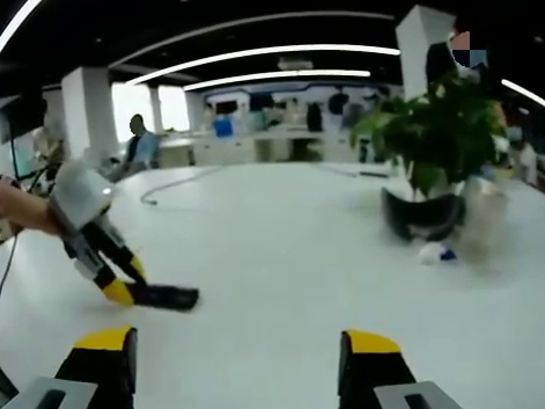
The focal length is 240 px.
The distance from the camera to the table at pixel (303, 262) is 38 cm.
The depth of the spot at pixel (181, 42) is 307 cm.
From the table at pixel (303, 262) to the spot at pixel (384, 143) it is 33 cm.
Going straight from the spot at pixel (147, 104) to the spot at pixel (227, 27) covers 250 cm.
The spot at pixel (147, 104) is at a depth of 433 cm.
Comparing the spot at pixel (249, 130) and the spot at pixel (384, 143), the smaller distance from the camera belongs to the spot at pixel (384, 143).
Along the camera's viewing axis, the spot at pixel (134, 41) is 258 cm out.
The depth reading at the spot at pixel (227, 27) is 288 cm.
